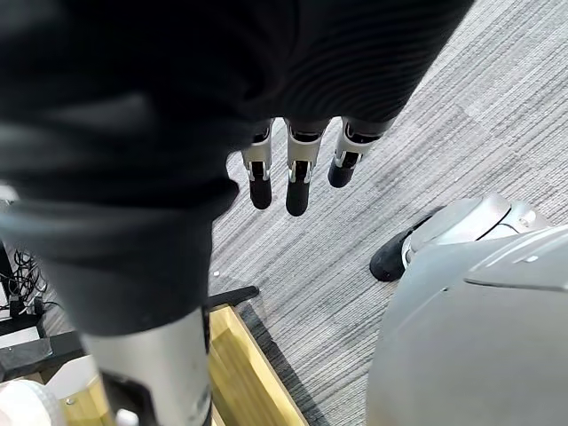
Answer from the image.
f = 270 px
From the camera's point of view, is the point at [385, 359] more than 0.06 m away? Return a boolean.
Answer: True
Does the point at [401, 307] fall at a range of less than 0.29 m from the camera? Return a boolean.
Answer: True
Estimate the real-world distance between the point at [329, 96] and the point at [461, 299].
Answer: 0.105 m.
ok so the point at [461, 299] and the point at [186, 284], which one is further away from the camera in this shot
Answer: The point at [461, 299].
Judging from the image, how far is the point at [401, 307] from the point at [186, 284]?
Answer: 0.139 m.
